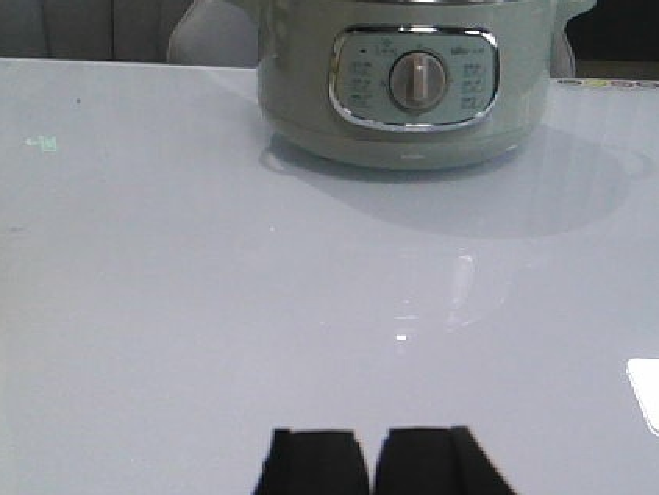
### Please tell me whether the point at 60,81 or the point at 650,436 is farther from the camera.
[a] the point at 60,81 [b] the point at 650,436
a

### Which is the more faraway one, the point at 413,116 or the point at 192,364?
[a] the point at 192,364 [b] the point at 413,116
b

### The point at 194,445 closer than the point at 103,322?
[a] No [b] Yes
b

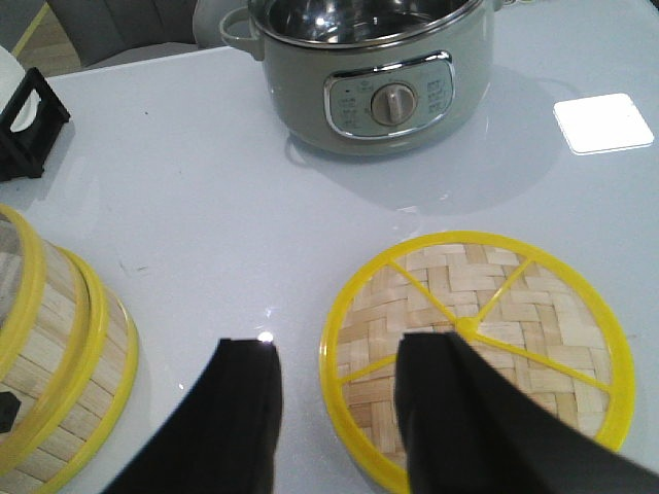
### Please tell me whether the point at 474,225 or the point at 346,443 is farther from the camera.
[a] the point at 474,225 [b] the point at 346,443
a

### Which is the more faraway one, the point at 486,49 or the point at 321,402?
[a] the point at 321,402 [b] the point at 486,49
b

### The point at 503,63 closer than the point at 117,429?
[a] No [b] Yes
a

